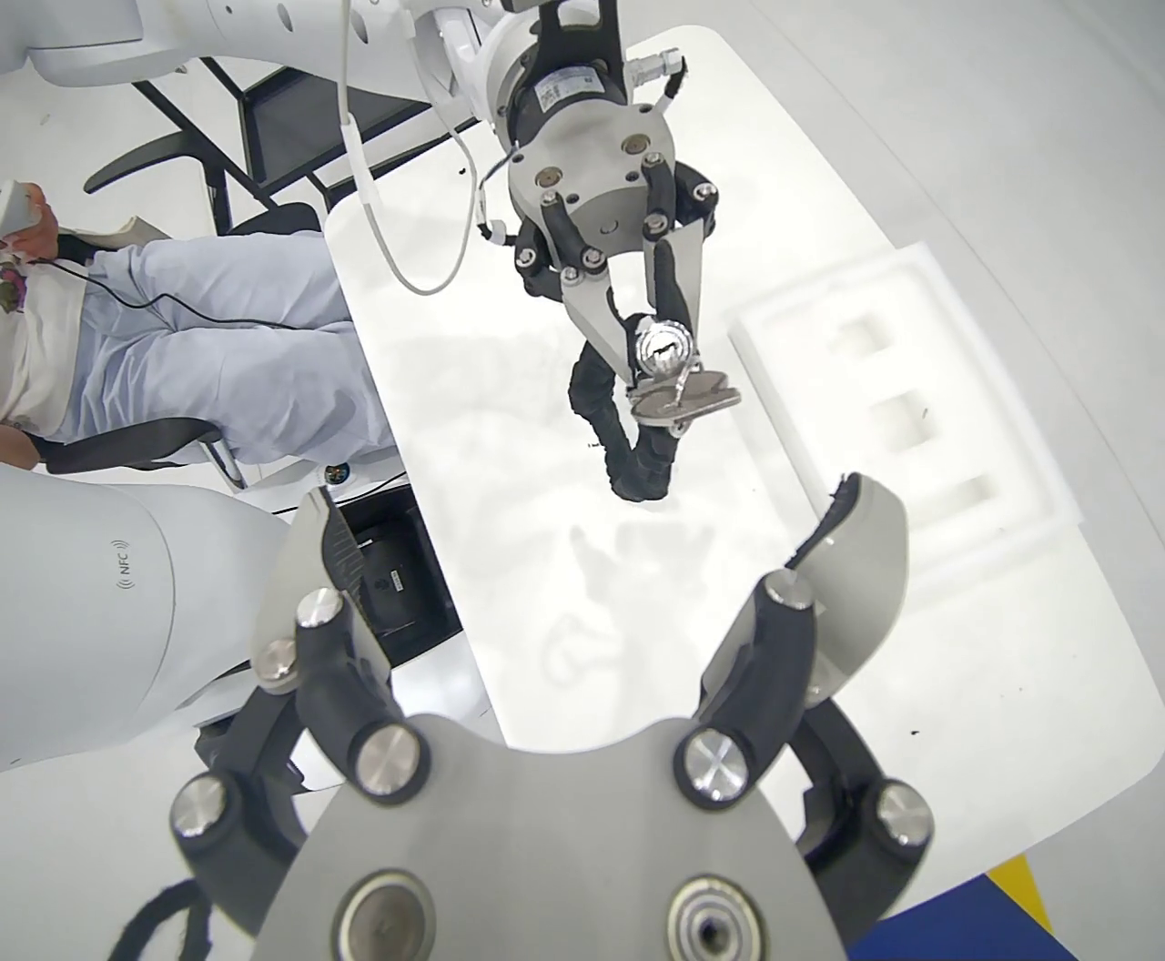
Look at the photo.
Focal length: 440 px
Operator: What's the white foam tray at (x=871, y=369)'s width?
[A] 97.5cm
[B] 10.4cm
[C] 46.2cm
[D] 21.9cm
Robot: [D] 21.9cm
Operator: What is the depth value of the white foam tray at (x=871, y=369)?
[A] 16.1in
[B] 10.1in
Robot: [A] 16.1in
